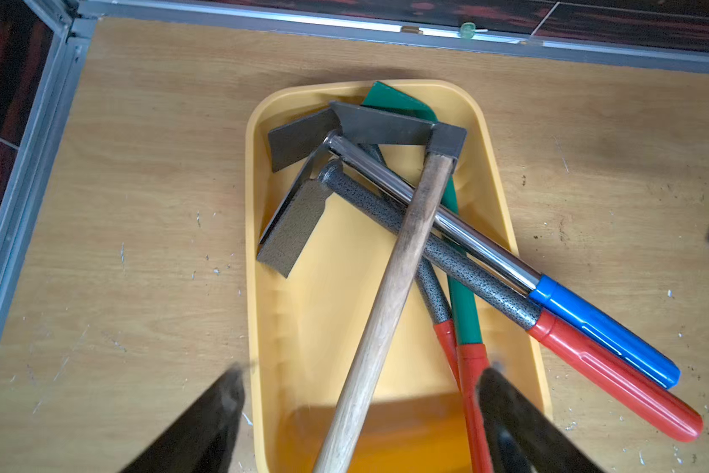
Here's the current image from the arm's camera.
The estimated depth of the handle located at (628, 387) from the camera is 8 inches.
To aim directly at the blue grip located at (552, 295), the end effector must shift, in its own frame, down.
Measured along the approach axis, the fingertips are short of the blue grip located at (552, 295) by 5 inches.
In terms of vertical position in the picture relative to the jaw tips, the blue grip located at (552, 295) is further up.
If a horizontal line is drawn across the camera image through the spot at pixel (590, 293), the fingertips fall below it.
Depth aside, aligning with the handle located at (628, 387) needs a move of 8 inches right and 4 inches down.
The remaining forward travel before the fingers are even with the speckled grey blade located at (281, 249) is 7 inches.
